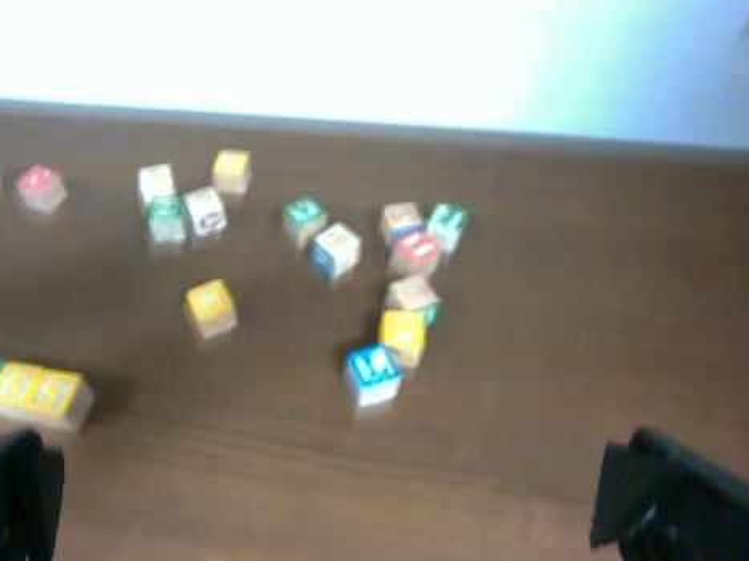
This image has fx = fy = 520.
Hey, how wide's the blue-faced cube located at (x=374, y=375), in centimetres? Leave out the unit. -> 3.6
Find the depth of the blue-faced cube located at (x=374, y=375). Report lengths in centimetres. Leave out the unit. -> 37.2
